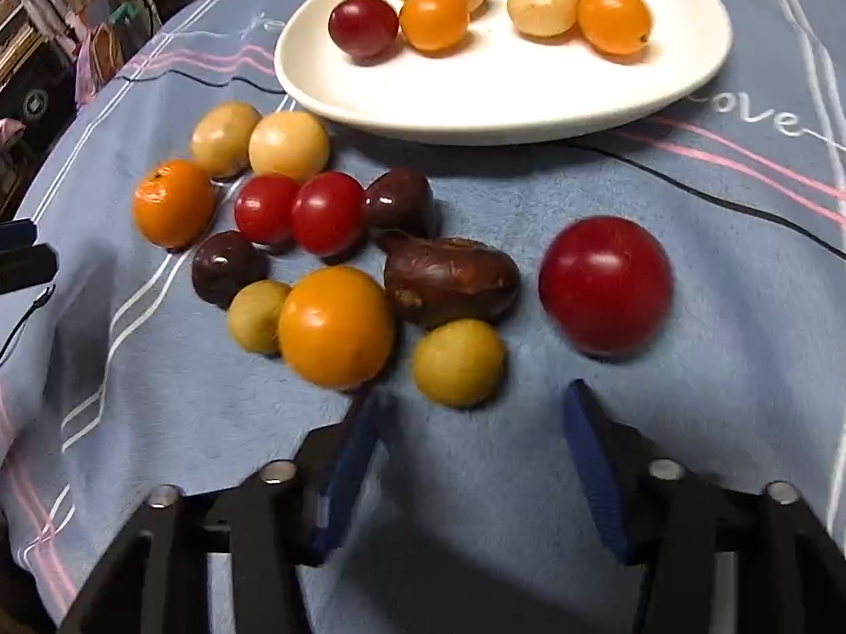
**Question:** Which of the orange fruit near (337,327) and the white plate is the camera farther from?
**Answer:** the white plate

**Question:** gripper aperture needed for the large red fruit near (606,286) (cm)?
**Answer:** 3.9 cm

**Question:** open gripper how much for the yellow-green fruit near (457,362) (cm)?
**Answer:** 2.8 cm

